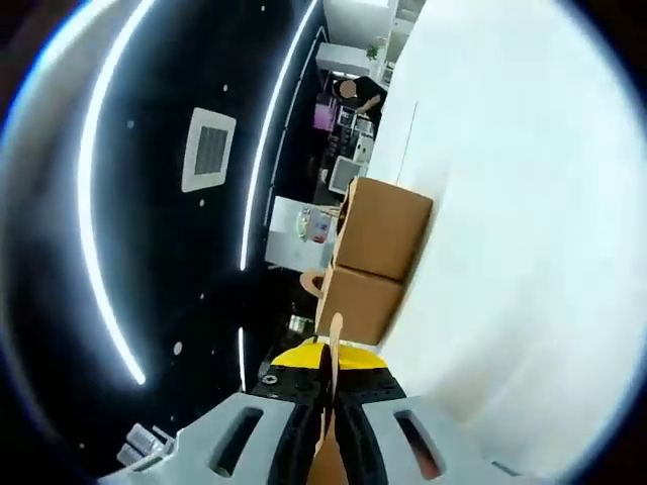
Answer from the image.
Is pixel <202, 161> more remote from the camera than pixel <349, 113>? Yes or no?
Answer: No
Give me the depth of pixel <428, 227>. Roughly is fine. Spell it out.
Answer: Twenty centimetres
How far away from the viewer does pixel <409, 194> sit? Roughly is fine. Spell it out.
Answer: Twenty centimetres
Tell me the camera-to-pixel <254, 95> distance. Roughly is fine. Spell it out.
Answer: Two hundred fifty-five centimetres
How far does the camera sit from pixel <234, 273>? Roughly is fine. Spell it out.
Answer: Three hundred eighty-six centimetres
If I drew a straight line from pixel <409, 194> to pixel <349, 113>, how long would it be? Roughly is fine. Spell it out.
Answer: Three hundred sixteen centimetres
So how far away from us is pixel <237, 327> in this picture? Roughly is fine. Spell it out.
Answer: Four hundred thirty-six centimetres
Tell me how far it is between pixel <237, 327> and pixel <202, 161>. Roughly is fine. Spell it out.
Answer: Three hundred eighty centimetres
